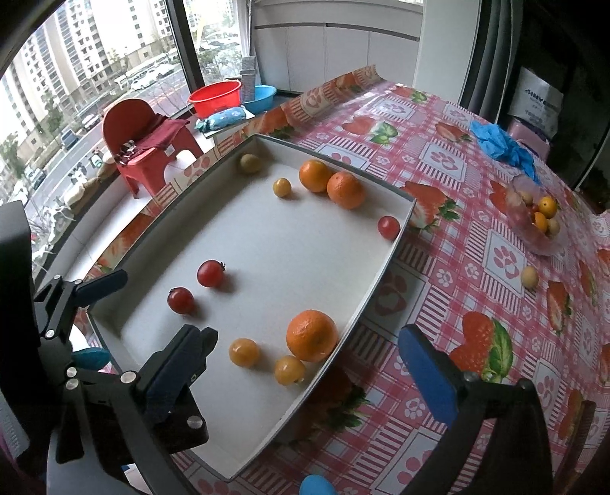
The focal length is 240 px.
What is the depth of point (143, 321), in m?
0.189
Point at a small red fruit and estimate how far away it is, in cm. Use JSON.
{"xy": [181, 301], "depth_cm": 17.9}
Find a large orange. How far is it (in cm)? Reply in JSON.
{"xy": [314, 174], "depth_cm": 22.9}
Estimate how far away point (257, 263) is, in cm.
21.4
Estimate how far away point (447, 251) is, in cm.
21.2
